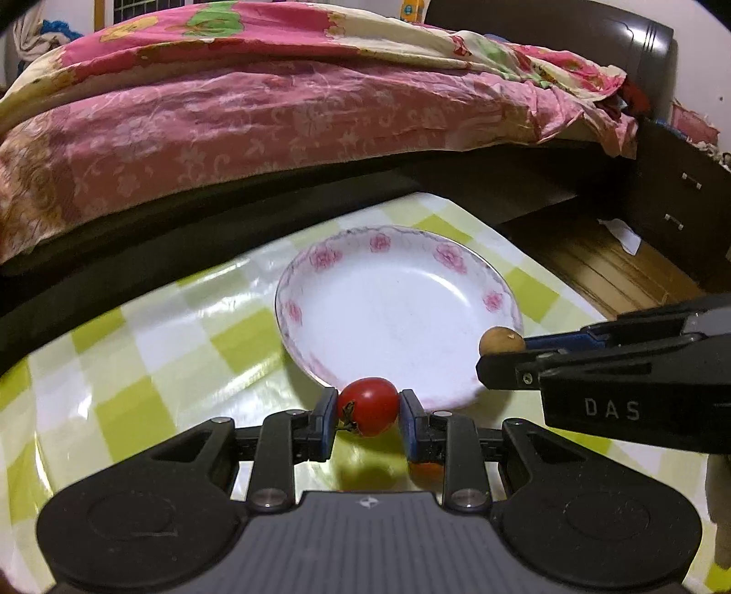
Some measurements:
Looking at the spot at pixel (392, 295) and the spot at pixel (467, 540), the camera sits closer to the spot at pixel (467, 540).
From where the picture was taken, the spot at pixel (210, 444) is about 7.9 cm away.
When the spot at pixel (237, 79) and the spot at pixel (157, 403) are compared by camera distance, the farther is the spot at pixel (237, 79).
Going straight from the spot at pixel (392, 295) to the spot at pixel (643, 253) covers 125.8 cm.
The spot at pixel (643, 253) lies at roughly 96.9 cm from the camera.
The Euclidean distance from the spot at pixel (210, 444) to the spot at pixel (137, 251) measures 23.9 cm.
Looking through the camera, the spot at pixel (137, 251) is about 23.8 cm away.
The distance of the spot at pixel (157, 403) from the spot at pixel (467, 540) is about 22.3 cm.
